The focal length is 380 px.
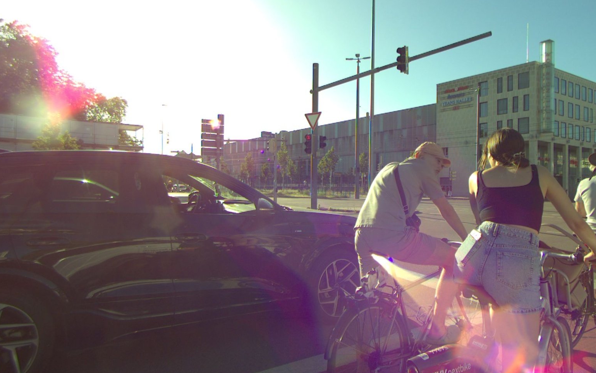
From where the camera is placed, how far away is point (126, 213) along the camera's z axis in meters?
2.97

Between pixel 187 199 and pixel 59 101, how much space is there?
53728 mm

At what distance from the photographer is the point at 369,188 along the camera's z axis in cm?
263

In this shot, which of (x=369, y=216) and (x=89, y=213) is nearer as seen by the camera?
(x=369, y=216)

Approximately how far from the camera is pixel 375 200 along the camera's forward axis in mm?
2527

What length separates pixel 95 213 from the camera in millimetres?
2876

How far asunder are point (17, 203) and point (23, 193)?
0.11m

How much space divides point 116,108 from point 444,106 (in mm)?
59165

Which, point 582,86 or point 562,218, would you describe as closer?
point 562,218

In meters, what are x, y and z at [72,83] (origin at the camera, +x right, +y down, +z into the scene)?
(-30.77, -13.51, 51.68)

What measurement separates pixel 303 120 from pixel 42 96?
52.8m

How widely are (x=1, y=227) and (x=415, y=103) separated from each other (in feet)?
267

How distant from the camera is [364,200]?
103 inches

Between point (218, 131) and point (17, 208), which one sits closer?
point (17, 208)

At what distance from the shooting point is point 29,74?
4621cm

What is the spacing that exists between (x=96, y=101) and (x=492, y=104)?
6637 centimetres

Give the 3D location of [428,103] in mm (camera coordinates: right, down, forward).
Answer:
(25857, -15774, 75348)

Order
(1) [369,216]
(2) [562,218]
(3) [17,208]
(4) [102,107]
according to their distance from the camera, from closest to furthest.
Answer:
1. (2) [562,218]
2. (1) [369,216]
3. (3) [17,208]
4. (4) [102,107]

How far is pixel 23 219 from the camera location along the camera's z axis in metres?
2.58

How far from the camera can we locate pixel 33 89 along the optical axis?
4829 cm

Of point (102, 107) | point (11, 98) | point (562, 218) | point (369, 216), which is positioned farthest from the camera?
point (102, 107)

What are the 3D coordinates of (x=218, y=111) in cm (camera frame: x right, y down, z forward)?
(-691, -630, 3324)

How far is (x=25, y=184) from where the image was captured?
2728 millimetres
